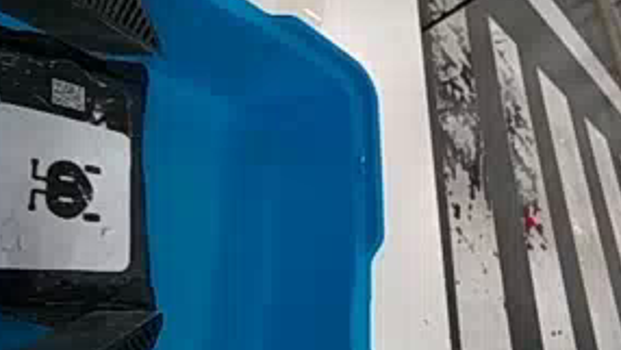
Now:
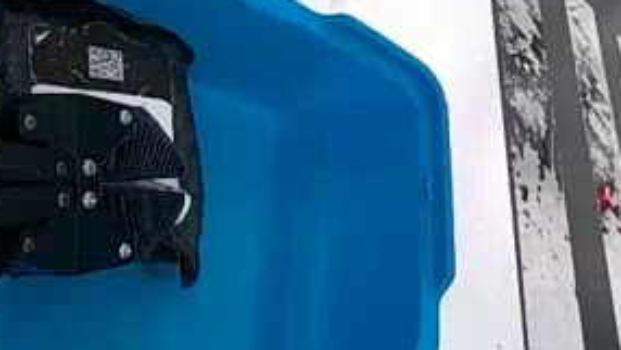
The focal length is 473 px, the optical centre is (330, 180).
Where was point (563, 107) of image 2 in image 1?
[491, 132]
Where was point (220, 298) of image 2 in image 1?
[174, 261]
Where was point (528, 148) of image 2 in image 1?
[460, 169]
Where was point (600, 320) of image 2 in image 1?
[526, 331]
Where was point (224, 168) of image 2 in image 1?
[179, 147]
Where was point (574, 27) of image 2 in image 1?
[499, 58]
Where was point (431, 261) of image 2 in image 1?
[363, 226]
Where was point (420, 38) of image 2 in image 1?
[355, 48]
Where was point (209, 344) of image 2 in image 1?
[164, 301]
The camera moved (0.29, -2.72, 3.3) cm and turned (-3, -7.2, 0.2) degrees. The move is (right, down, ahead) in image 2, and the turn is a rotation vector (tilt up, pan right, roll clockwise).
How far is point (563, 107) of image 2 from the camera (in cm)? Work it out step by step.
In image 1: (491, 132)
Lens distortion: small
With the camera's turn undone = (491, 132) rotated by (3, 7.2, -0.2) degrees = (562, 103)
Shift in y = 103 - 107 = -4 px, too small to triangulate
Estimated depth ≈ 238.8 cm
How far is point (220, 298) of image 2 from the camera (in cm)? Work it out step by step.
In image 1: (174, 261)
Lens distortion: small
With the camera's turn undone = (174, 261) rotated by (3, 7.2, -0.2) degrees = (239, 234)
Shift in y = 234 - 298 = -64 px
Pixels from centre = 234 - 180 = 54 px
Depth = (focal length * move down - pixels from centre * move ahead) / shift = (473 * (-2.72) - 54 * 3.3) / (-64) = (-1286.56 - 178.2) / (-64) = -1464.76 / (-64) = 22.9 cm
